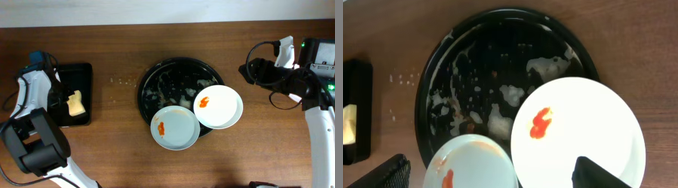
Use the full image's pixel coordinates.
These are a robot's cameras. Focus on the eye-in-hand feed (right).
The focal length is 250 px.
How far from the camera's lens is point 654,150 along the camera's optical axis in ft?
1.076

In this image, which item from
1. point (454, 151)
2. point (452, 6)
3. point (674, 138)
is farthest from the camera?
point (452, 6)

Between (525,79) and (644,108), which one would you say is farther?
(525,79)

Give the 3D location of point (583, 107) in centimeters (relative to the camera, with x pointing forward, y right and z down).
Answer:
(35.7, 10.2, 1.8)

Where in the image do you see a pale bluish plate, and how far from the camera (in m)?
(473, 174), 0.435 m

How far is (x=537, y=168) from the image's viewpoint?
37.6 cm

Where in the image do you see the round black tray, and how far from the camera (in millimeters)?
(476, 41), 469 millimeters

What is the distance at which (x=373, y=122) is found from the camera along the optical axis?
598 mm

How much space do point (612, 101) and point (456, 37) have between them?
1.021ft

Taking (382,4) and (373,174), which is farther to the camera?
(382,4)

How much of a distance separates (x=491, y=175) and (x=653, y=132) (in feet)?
0.811

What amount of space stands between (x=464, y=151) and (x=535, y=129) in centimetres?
14.5

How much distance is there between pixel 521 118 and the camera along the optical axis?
0.393 metres

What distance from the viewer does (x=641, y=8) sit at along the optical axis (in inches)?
13.67

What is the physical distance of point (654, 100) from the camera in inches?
13.05

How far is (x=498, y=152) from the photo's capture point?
0.410 m

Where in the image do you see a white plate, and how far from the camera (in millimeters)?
(578, 140), 359 millimeters

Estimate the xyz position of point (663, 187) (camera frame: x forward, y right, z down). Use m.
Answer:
(0.321, 0.185, 0.113)

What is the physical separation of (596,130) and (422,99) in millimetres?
345

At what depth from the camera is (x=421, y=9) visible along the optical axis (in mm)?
558

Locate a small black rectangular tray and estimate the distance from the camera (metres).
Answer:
[345,86], 0.669 metres
